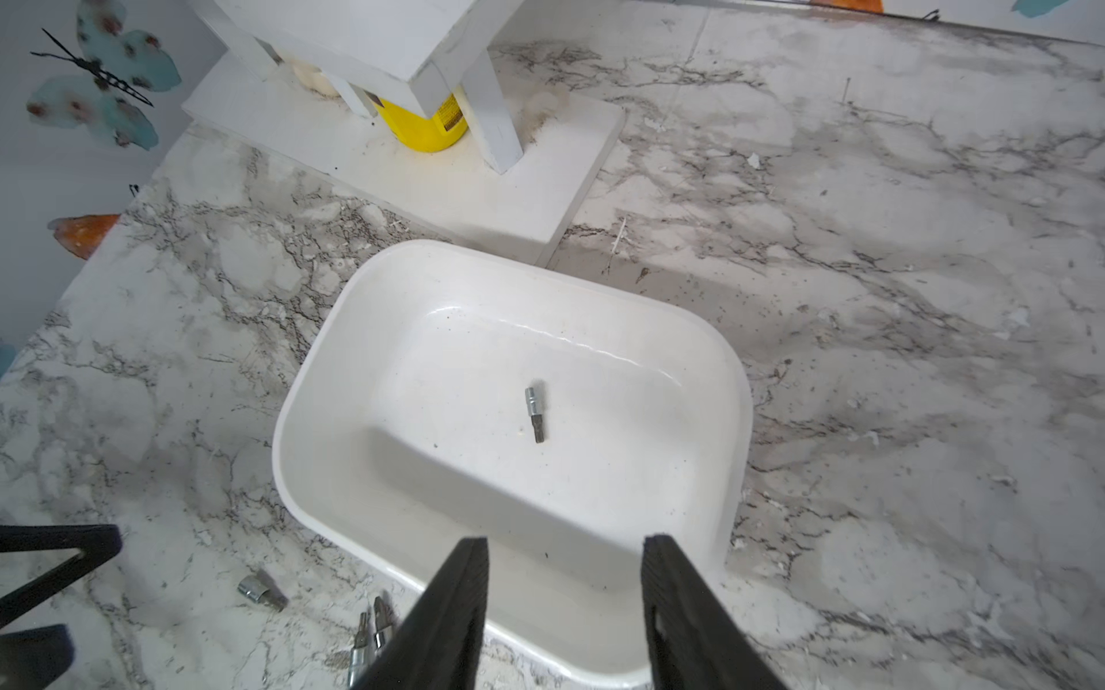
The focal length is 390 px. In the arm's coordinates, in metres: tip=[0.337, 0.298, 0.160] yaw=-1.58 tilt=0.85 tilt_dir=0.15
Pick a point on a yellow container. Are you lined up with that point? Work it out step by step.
Yellow container: at (431, 135)
Spot straight below the gripper: (600, 527)
Error right in the image: about -0.118 m
Error up in the image: about 0.262 m
Image right, in the arm's axes = (cos(yaw), sin(yaw)) = (cos(-1.58), sin(-1.58)) = (-0.009, -1.000)
Image up, in the arm's axes = (-sin(yaw), cos(yaw)) = (1.000, -0.009)
Move = error right * image right + error up * image up = -0.118 * (-0.009, -1.000) + 0.262 * (1.000, -0.009) = (0.263, 0.116) m
Goal = tip + move = (0.337, 0.298) + (0.263, 0.116) = (0.600, 0.414) m
Length of the move = sqrt(0.263^2 + 0.116^2) = 0.287 m
Lined up (within 0.02 m)? 0.287 >= 0.02, so no
